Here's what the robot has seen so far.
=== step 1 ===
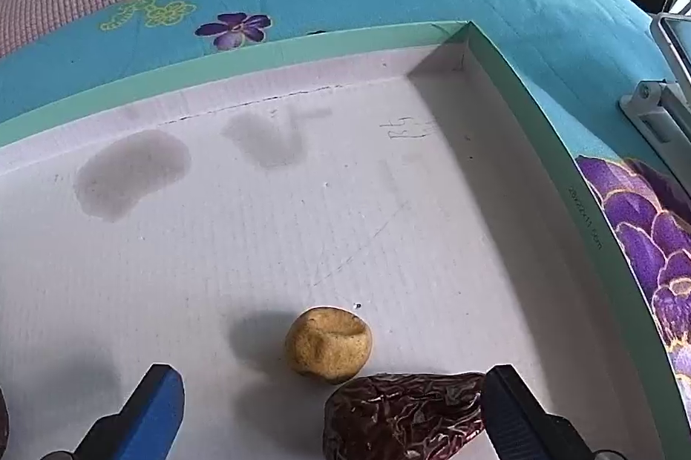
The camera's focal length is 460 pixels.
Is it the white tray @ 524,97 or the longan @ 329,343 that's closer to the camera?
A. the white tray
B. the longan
B. the longan

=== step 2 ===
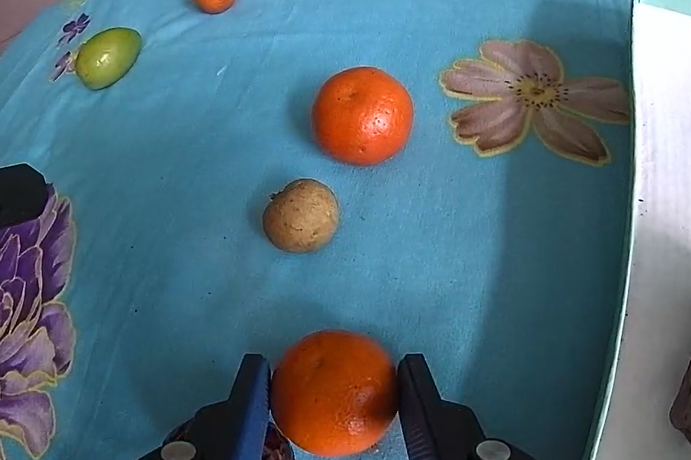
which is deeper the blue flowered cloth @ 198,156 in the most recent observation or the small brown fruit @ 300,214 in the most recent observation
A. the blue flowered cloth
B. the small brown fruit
A. the blue flowered cloth

